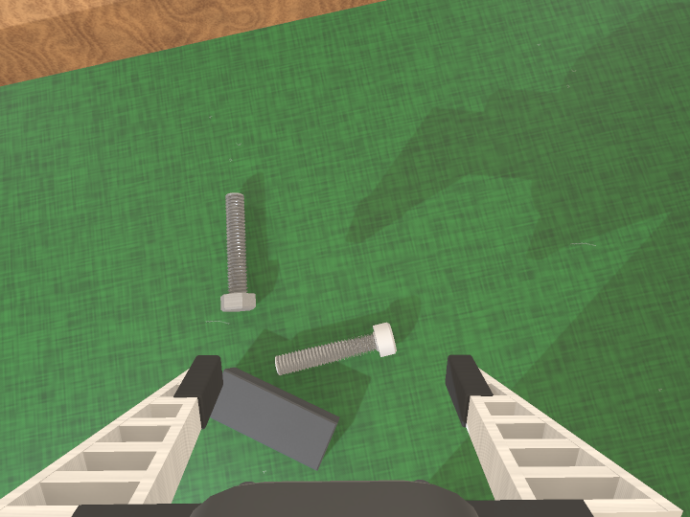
The block at (x=274, y=417) lies at a distance from the bolt at (x=338, y=350) of about 0.042 m.
In this image, the depth of the block at (x=274, y=417) is roughly 0.188 m.
The spot at (x=338, y=173) sits 0.227 m from the camera.
The distance from the spot at (x=649, y=378) to the spot at (x=612, y=200) is 0.090 m.
The camera's distance to the bolt at (x=338, y=350) comes out to 0.198 m.
Ranking the spot at (x=104, y=34) and the spot at (x=612, y=200) by depth, the farther comes out as the spot at (x=104, y=34).
